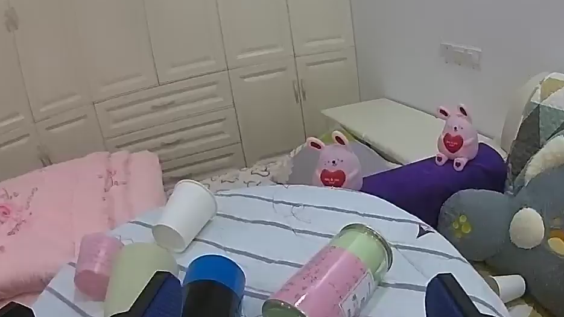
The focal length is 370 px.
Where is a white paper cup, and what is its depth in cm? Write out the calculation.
Position in the image: (189, 207)
Endpoints: (164, 206), (203, 226)
Size in the image = sqrt((203 - 164)^2 + (226 - 206)^2) = 44 px
True size: about 6.0 cm
Distance = focal length * true size / size in the image = 370 * 6.0 / 44 = 50.5 cm
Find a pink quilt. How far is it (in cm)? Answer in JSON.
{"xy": [19, 229], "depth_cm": 93.1}
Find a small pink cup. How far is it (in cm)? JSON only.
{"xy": [99, 251], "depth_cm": 41.2}
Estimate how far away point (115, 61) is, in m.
1.788
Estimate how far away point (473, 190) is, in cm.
85.6
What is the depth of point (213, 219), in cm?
55.6
